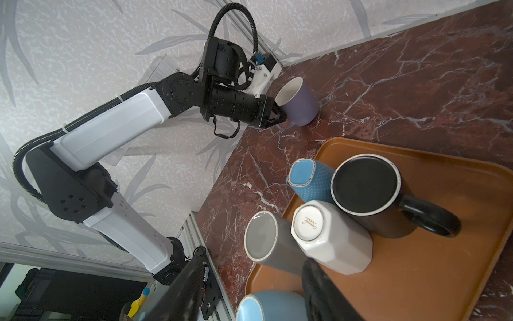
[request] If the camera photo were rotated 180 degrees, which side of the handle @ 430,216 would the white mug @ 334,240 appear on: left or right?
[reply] Right
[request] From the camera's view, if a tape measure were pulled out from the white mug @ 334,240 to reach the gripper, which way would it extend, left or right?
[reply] Left
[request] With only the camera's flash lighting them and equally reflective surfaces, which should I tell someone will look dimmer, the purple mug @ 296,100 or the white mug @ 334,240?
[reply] The purple mug
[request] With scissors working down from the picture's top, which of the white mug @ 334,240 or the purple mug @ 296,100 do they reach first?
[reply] The purple mug
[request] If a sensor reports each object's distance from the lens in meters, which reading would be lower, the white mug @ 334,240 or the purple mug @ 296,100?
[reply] The white mug
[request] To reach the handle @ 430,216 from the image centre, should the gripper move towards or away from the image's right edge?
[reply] Towards
